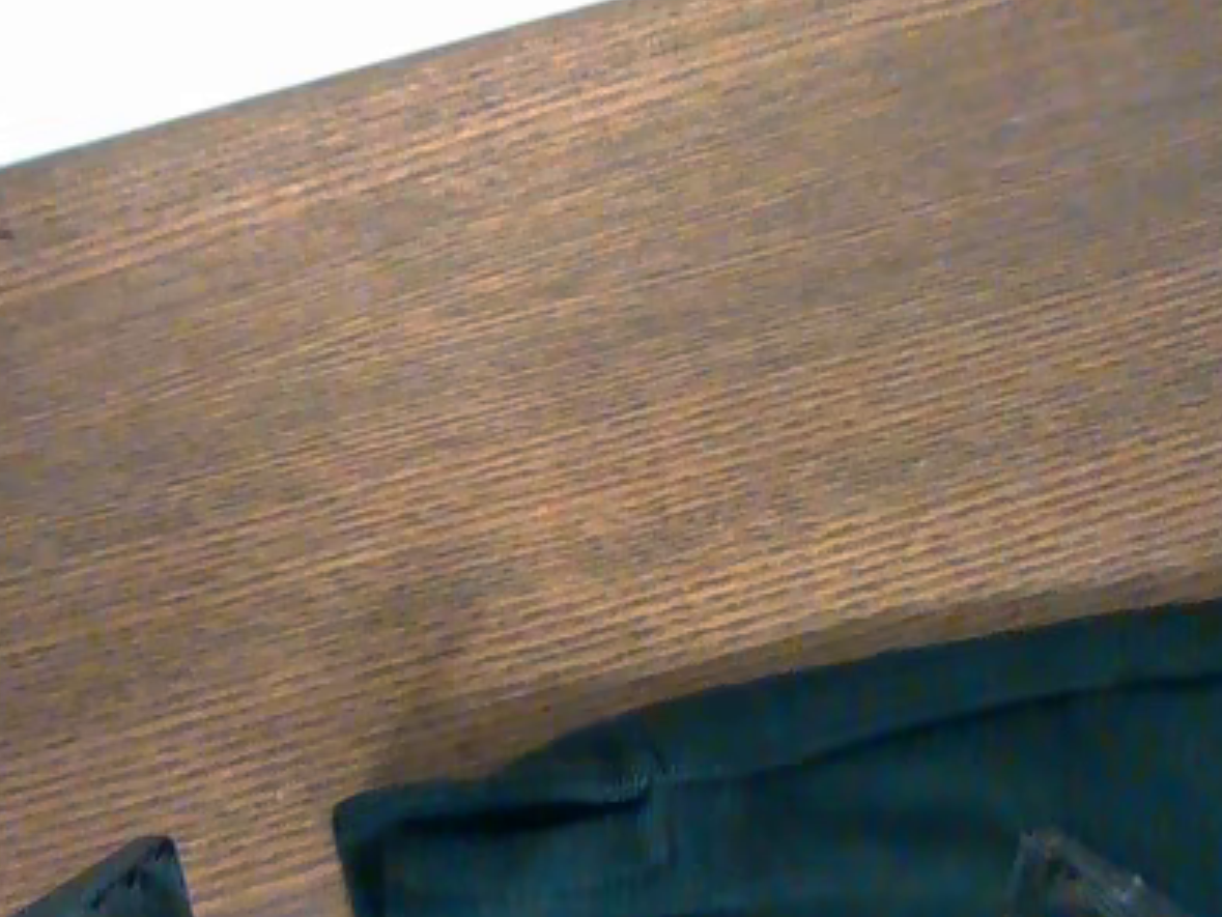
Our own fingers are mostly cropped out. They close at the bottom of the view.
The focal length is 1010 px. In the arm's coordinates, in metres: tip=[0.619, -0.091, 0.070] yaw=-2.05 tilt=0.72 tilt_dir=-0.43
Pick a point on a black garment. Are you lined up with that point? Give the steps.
Black garment: at (682, 906)
Spot straight below the gripper: (617, 852)
Error right in the picture ~ 0.011 m
Error up in the picture ~ -0.009 m
Picture right, in the arm's axes = (cos(yaw), sin(yaw)) = (cos(-2.05), sin(-2.05)) = (-0.461, -0.887)
Picture up, in the arm's axes = (-sin(yaw), cos(yaw)) = (0.887, -0.461)
Move = error right * picture right + error up * picture up = 0.011 * (-0.461, -0.887) + (-0.009) * (0.887, -0.461) = (-0.013, -0.006) m
Goal = tip + move = (0.619, -0.091) + (-0.013, -0.006) = (0.606, -0.097) m
Length of the move = sqrt((-0.013)**2 + (-0.006)**2) = 0.014 m
Lined up (within 0.02 m)? 0.014 < 0.02, so yes
